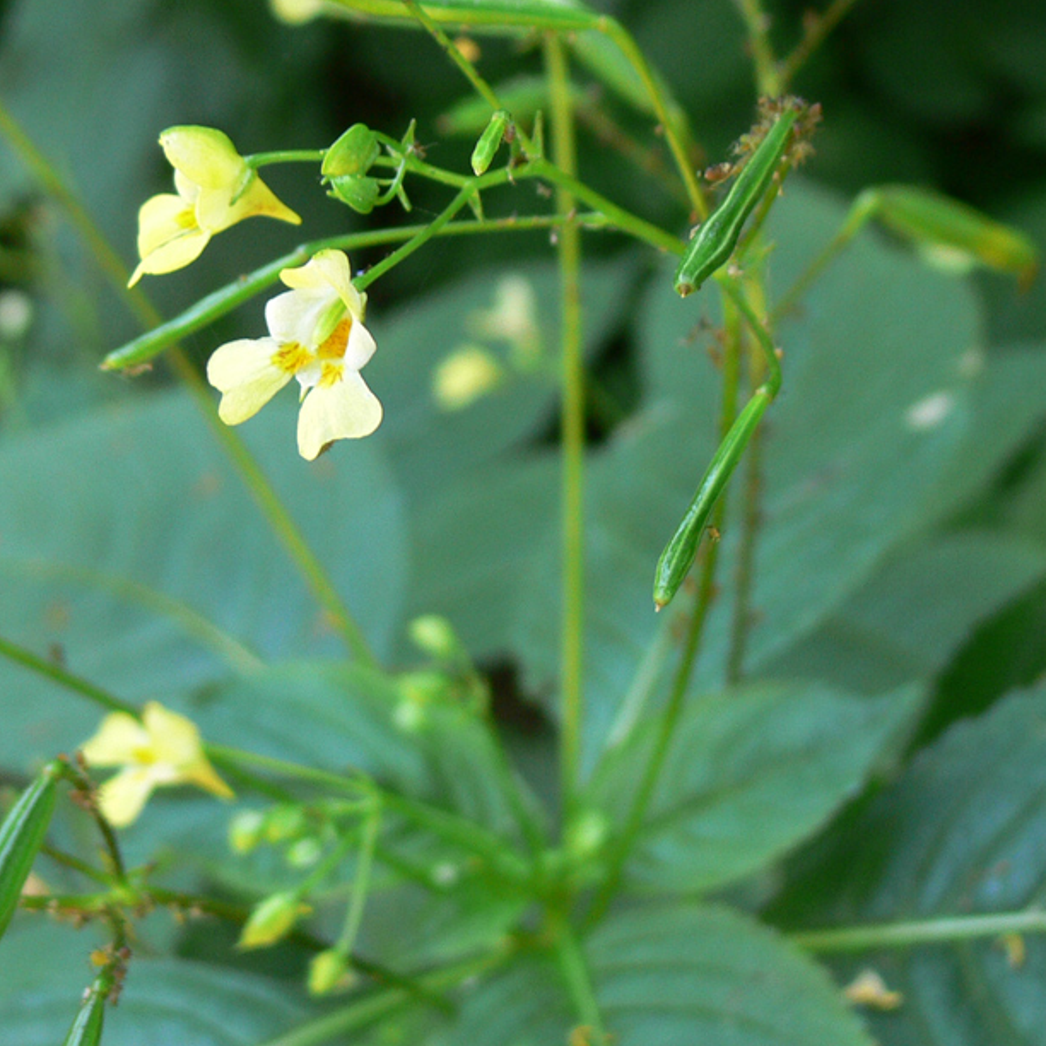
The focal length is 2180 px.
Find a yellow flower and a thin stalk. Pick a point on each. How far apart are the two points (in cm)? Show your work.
Yellow flower: pixel (306, 356), depth ≈ 10.9 cm
Thin stalk: pixel (571, 423), depth ≈ 16.1 cm
Offset across the image ≈ 1.7 cm
Depth offset = 16.1 - 10.9 = 5.2 cm
Straight-line distance = sqrt(offset across the image^2 + depth offset^2) = sqrt(1.7^2 + 5.2^2) = 5.5 cm
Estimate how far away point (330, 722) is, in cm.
17.3
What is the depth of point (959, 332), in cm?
19.5
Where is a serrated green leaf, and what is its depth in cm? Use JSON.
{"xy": [111, 571], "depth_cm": 21.7}
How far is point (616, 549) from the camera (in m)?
0.194
